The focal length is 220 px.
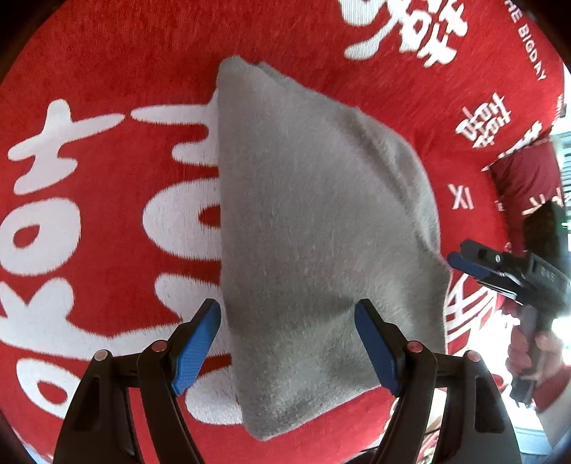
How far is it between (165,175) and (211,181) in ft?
0.125

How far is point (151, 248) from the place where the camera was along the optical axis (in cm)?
13.4

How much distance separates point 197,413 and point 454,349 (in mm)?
446

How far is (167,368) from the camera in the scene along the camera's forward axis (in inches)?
2.39

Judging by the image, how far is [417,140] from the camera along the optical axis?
1.027ft

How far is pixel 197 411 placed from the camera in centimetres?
12.0

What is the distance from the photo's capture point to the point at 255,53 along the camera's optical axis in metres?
0.147

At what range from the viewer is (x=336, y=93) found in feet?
0.708

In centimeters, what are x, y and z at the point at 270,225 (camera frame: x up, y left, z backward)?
(0.9, 0.8, -11.4)

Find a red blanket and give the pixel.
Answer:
(107, 89)

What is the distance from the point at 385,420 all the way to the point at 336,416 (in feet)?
0.334

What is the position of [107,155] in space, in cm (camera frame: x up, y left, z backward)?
(7.4, 15.3, -13.2)

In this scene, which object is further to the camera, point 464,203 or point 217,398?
point 464,203

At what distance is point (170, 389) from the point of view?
0.170ft

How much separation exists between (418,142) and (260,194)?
35.6cm

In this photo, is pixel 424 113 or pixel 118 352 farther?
pixel 424 113

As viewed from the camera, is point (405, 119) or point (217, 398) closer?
point (217, 398)

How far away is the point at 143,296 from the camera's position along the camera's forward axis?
126 mm

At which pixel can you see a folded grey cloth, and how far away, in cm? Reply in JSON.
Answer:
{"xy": [314, 232], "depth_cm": 11.7}
